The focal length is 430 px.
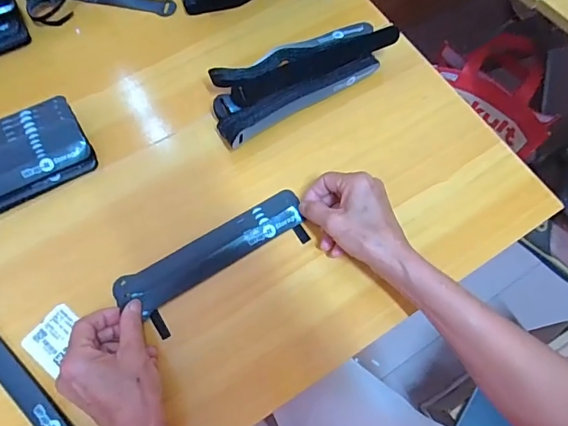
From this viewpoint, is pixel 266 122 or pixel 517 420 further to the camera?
pixel 266 122

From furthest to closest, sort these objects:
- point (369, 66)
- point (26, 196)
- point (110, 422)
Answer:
point (369, 66) → point (26, 196) → point (110, 422)

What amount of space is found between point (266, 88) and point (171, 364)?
0.982ft

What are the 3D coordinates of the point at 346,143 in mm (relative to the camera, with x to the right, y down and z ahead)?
(69, -78, 474)

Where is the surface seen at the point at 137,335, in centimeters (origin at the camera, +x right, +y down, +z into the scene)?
(-12.6, 10.5, 36.6)

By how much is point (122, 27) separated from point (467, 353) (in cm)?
53.0

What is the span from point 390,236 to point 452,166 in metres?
0.158

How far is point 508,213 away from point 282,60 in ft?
0.952

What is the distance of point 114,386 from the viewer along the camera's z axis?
12.87 inches

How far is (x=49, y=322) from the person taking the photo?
1.302 feet

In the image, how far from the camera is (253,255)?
0.426 m

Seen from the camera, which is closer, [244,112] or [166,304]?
[166,304]

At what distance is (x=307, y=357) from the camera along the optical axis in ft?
1.275

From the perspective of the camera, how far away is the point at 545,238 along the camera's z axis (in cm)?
90.6

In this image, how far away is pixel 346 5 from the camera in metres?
0.545

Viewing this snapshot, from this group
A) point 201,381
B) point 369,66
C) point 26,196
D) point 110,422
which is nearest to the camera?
point 110,422

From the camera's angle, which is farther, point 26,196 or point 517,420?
point 26,196

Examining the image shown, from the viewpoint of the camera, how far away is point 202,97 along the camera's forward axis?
1.648ft

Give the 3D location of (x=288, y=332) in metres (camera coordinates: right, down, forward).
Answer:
(0.004, 0.113, 0.402)

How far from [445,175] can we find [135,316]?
349 millimetres

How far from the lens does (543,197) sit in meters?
0.444

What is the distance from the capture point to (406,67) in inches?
20.03

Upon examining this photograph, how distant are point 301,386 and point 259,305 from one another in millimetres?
84
